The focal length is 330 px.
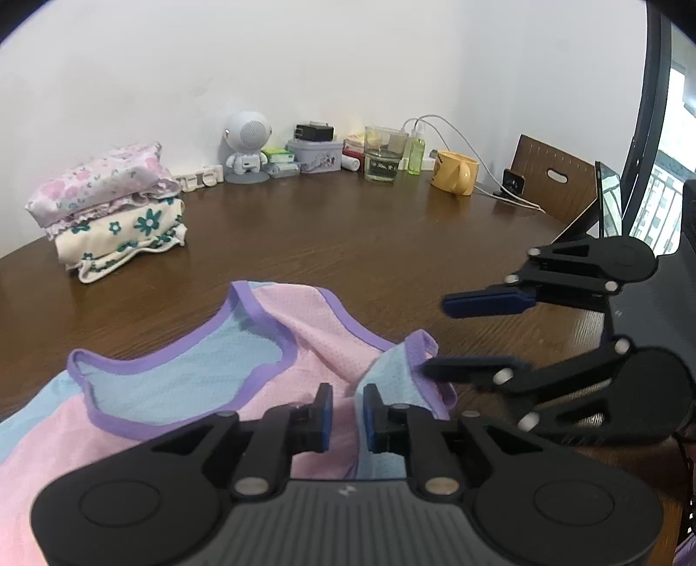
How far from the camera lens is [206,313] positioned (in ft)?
0.806

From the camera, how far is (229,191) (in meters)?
0.482

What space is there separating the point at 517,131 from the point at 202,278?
1423 mm

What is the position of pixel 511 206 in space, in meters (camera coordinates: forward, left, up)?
(0.648, -0.379, 0.251)

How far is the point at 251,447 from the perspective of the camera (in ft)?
0.243

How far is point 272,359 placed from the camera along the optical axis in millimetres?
205

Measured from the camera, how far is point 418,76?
71.3 cm

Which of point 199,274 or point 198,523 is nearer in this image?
point 198,523

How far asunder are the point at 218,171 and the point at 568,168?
3.912 ft

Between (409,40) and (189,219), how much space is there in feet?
2.452

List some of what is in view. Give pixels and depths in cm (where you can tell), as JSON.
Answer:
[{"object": "white wall", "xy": [348, 65], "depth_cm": 57.3}, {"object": "clear glass tumbler", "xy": [385, 152]}, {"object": "green bottle", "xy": [415, 155], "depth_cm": 67.6}, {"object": "dark brown wooden table", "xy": [348, 243], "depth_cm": 36.7}, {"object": "pale tin box", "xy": [315, 157], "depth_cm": 58.6}, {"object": "white robot-shaped speaker", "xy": [247, 145], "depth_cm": 49.1}]

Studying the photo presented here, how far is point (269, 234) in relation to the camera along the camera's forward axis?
0.368 m

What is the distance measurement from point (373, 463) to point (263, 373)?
0.081 meters

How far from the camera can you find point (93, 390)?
158 millimetres

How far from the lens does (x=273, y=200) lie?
18.06 inches

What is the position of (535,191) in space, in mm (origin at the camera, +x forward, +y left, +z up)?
(1041, -733, 481)

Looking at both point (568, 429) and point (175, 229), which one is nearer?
point (568, 429)

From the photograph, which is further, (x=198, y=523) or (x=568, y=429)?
(x=568, y=429)
